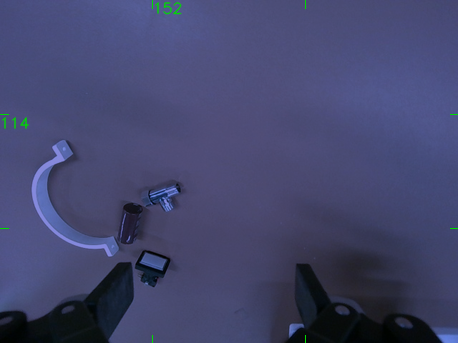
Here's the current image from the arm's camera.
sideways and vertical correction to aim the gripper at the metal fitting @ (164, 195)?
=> The in-plane displacement between the gripper axis and the metal fitting @ (164, 195) amounts to 89 millimeters left and 9 millimeters up.
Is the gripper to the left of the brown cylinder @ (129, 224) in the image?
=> nope
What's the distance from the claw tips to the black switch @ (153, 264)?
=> Measured at the fingertips, my distance to the black switch @ (153, 264) is 323 millimeters.
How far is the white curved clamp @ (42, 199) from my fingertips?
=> The white curved clamp @ (42, 199) lies roughly 406 millimeters from the fingertips.
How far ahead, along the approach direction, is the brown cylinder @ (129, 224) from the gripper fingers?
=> In the pointing direction, the distance still to close between the jaws and the brown cylinder @ (129, 224) is 261 millimeters.
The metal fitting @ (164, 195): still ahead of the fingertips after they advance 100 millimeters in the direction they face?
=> yep
